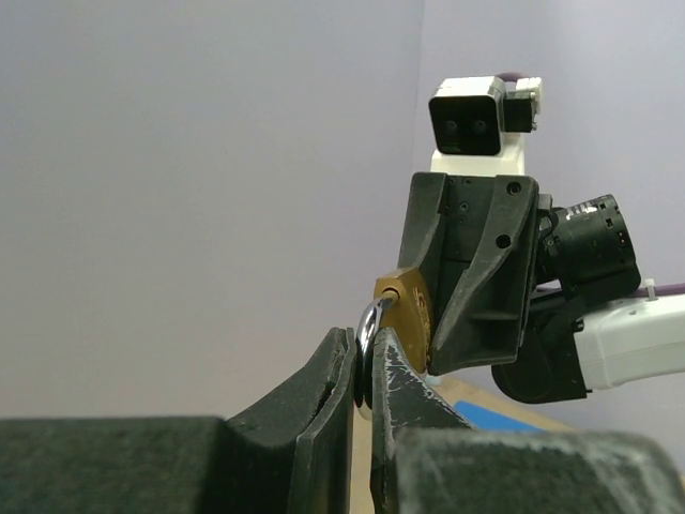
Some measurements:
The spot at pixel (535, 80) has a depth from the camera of 25.4 cm.
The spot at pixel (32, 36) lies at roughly 43.8 cm from the camera.
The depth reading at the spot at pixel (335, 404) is 8.4 cm.
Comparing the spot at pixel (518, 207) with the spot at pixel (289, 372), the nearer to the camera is the spot at pixel (518, 207).
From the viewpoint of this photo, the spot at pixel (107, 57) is 48.3 cm away.
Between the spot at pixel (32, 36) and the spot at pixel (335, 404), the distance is 49.9 cm.
